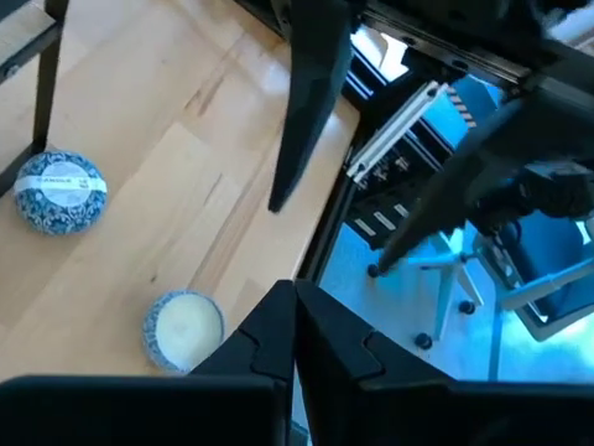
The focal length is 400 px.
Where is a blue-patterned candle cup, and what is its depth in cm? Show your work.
Pixel: (58, 186)
Opposite edges: (60, 151), (60, 234)
Size in pixels = 234 - 151 = 83 px
Physical size ≈ 6.0 cm
Distance from the camera = focal length * physical size / size in pixels = 400 * 6.0 / 83 = 28.9 cm
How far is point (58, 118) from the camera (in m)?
0.33
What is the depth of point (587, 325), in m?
2.67
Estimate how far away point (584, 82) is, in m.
0.13
